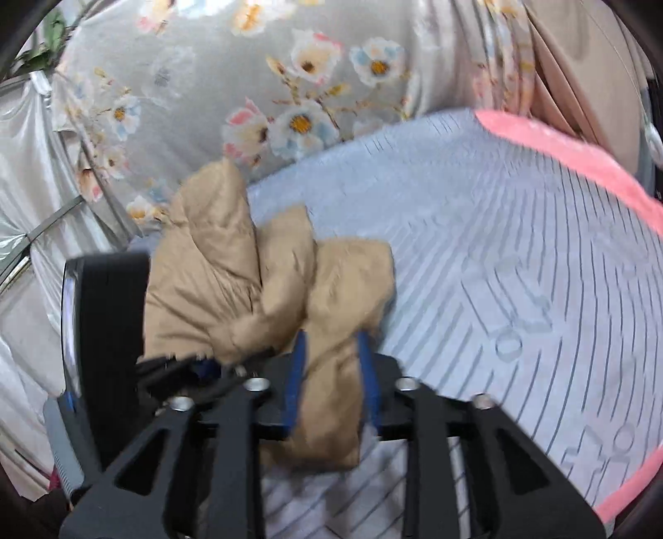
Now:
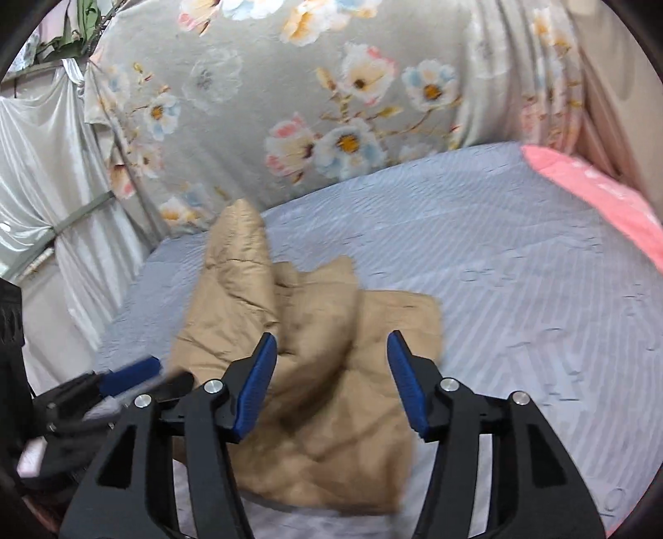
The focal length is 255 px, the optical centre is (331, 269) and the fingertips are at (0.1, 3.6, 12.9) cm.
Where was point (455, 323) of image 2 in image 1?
[404, 262]
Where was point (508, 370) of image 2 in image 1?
[463, 300]
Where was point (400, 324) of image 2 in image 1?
[352, 267]
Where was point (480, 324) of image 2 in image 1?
[429, 262]
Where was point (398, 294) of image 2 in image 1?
[350, 241]
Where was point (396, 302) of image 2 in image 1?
[348, 248]
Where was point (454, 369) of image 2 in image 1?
[405, 304]
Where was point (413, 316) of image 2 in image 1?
[364, 260]
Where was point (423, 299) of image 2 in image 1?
[373, 244]
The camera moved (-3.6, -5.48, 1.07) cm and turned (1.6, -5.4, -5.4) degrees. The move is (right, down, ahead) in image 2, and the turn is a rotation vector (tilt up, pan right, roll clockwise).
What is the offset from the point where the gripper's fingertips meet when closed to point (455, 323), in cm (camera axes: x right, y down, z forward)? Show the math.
Match in image 1: (404, 262)
Lens distortion: too large to triangulate
Depth ~ 28.6 cm
Right of the camera ~ 15.6 cm
Down from the camera ~ 6.7 cm
From the fingertips = (right, down, depth) - fingertips = (15.6, 6.7, 28.6) - (0.1, 3.6, 12.9) = (15.5, 3.1, 15.7) cm
Is that point where the fingertips would close? no
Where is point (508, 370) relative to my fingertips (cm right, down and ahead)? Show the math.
Match in image 1: (463, 300)
Lens distortion: too large to triangulate
Depth ~ 20.5 cm
Right of the camera ~ 18.7 cm
Down from the camera ~ 10.7 cm
From the fingertips = (right, down, depth) - fingertips = (18.7, 10.7, 20.5) - (0.1, 3.6, 12.9) = (18.6, 7.1, 7.6) cm
Is that point where the fingertips would close? no
